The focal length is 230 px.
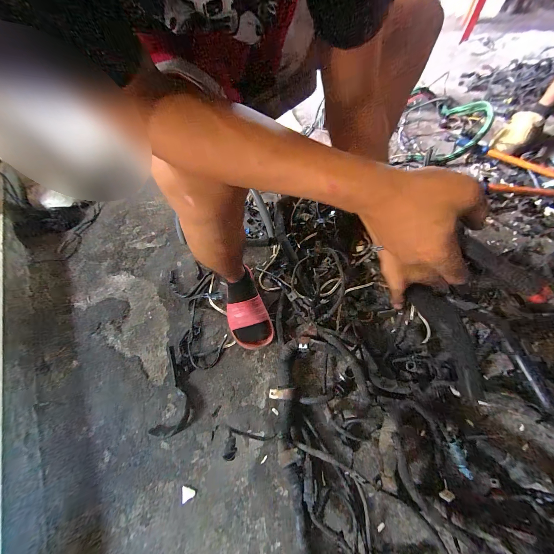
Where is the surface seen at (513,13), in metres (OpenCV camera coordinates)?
(1.671, -1.861, 1.649)

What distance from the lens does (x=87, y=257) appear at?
78.7 cm

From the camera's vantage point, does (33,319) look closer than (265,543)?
No

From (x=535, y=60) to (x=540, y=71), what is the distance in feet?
0.54

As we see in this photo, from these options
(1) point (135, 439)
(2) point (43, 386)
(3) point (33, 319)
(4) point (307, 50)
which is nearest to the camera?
(4) point (307, 50)

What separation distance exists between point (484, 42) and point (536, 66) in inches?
15.98

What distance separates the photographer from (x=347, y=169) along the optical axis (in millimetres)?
195

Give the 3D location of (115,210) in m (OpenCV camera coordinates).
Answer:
(-0.611, -0.251, 0.884)

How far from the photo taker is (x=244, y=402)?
566 mm

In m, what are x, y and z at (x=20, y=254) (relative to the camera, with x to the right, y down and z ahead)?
(-0.811, -0.071, 0.739)

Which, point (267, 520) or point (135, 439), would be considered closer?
point (267, 520)

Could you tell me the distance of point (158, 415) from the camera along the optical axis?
1.824 feet

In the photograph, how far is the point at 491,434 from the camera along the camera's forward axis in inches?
19.60

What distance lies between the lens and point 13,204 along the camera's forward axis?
0.82 m

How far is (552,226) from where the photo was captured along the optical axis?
2.563 ft

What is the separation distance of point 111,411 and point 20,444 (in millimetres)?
167

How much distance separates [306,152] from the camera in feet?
0.65

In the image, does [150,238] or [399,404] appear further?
[150,238]

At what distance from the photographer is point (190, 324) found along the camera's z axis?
657 millimetres

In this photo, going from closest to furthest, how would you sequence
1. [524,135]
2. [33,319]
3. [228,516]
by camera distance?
[228,516], [33,319], [524,135]

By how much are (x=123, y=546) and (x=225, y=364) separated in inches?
14.42

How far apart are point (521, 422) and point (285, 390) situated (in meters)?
0.52

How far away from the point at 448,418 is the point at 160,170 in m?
0.67
